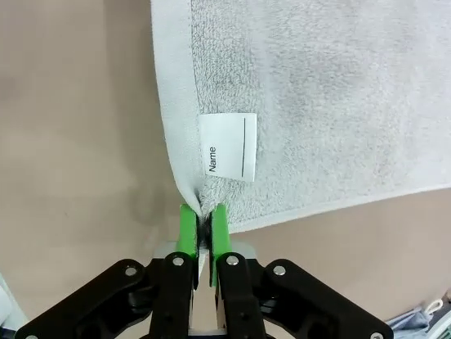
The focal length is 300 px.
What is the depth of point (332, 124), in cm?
15.6
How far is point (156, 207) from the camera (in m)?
0.190
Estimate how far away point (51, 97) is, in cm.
15.5
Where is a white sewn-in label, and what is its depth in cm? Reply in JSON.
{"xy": [229, 146], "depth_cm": 15.5}
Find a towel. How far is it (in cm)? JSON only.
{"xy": [323, 69], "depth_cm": 14.4}
